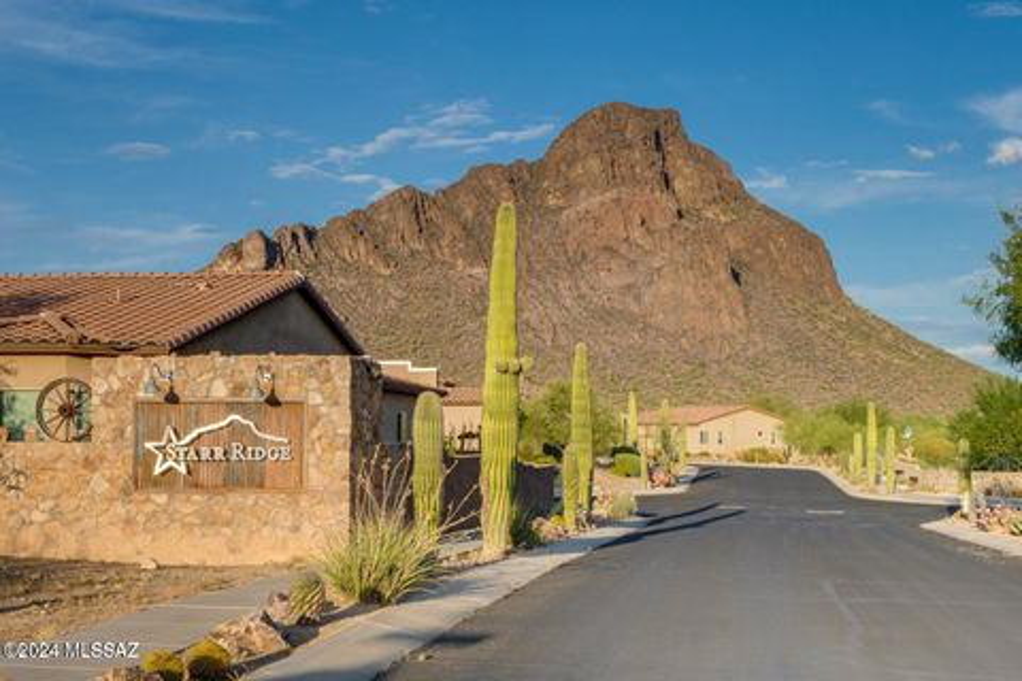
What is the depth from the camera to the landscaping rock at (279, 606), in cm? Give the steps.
Edge pixels: (278, 591), (278, 626)
Physical size across the view ≈ 36.5 cm
Apparent size = 626 - 591 = 35 px
Focal length ≈ 1290 px
Depth = focal length × physical size / apparent size = 1290 × 36.5 / 35 = 1345.3 cm
